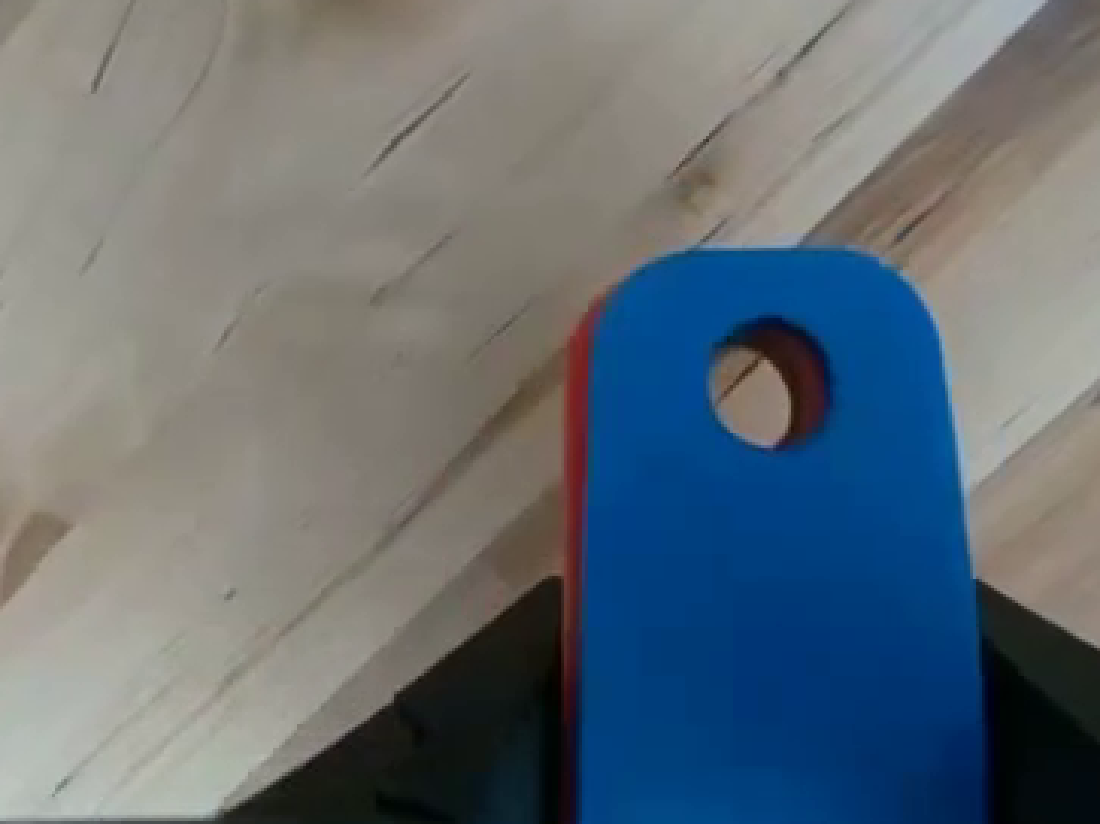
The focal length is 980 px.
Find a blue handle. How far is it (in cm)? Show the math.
Pixel: (762, 568)
Opposite edges: (565, 619), (977, 619)
Apparent size = 977 - 565 = 412 px
True size ~ 3.5 cm
Distance from the camera = focal length * true size / apparent size = 980 * 3.5 / 412 = 8.3 cm
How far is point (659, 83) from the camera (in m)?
0.127
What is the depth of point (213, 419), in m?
0.138
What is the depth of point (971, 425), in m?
0.141
